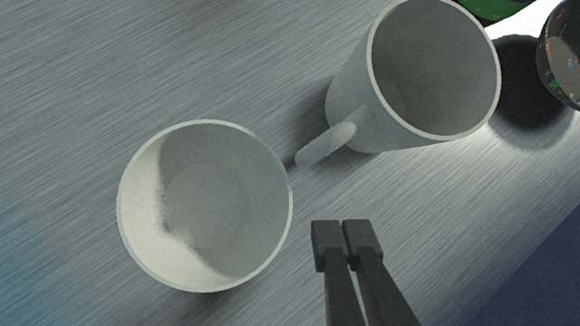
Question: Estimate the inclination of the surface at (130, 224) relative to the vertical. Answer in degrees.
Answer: 10

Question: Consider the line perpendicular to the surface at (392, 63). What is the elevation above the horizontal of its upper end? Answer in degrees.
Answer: 6

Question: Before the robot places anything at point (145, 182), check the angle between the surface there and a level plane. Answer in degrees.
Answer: 62

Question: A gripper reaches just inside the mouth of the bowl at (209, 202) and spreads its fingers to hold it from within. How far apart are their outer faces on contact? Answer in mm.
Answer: 83

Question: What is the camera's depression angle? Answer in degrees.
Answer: 74

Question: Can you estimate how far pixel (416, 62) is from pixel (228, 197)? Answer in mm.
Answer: 151

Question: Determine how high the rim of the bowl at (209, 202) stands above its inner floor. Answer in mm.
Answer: 38

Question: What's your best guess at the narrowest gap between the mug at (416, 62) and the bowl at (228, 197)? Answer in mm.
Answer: 8

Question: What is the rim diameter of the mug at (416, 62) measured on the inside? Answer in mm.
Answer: 74

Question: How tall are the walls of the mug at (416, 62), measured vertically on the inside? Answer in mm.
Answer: 77

